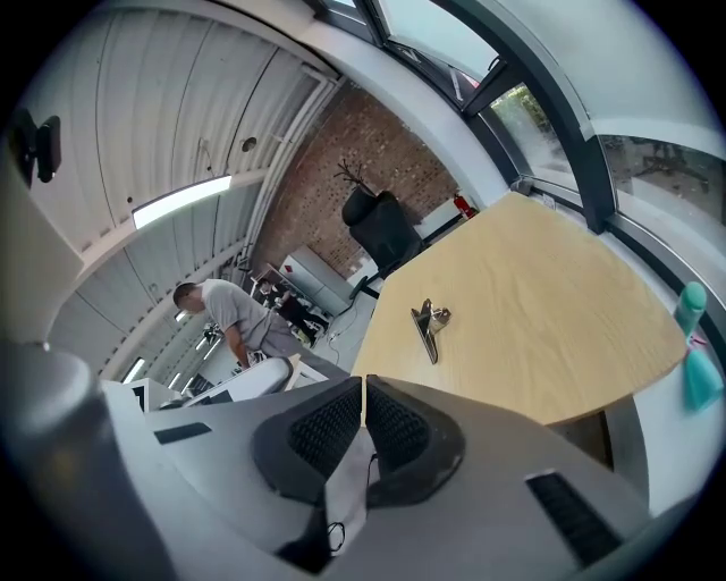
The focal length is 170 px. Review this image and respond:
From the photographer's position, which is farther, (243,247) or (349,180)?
(243,247)

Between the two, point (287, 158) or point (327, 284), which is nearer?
point (287, 158)

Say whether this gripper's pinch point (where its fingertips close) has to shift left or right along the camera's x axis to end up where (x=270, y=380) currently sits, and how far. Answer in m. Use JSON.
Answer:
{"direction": "left", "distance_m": 0.079}

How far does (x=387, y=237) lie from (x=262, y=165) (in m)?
2.895

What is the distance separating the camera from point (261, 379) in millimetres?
133

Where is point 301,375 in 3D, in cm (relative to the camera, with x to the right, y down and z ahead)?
(-38.2, 51.8, 95.5)

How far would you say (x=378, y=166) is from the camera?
221.1cm

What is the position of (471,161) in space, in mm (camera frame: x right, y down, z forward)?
(842, -1008, 1027)

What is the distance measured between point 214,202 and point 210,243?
100.1cm

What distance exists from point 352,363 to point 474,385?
6.358 feet

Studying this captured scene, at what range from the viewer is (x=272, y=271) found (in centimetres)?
407.0

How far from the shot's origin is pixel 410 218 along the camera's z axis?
258.3 cm

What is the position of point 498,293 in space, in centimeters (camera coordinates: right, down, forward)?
(24.9, 0.5, 27.1)

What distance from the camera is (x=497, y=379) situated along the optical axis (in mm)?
184

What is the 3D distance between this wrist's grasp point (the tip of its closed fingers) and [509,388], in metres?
0.215

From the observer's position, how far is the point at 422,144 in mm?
1867

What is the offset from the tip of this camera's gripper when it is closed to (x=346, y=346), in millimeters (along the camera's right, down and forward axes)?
(-242, 763, 2306)

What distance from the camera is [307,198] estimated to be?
9.174ft

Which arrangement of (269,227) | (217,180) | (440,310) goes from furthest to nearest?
(269,227) → (217,180) → (440,310)

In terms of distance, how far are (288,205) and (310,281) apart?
1.542 metres

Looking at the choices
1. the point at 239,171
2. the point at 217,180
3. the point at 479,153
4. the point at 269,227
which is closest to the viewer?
the point at 479,153

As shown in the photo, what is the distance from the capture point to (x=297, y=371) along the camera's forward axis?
93.4 centimetres

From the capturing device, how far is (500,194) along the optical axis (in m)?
1.087

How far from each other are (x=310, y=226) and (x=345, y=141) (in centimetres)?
163.8

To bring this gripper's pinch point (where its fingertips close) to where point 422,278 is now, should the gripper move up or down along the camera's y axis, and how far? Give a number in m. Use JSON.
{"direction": "up", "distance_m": 0.090}

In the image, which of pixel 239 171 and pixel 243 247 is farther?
pixel 243 247

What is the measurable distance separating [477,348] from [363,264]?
3200 millimetres
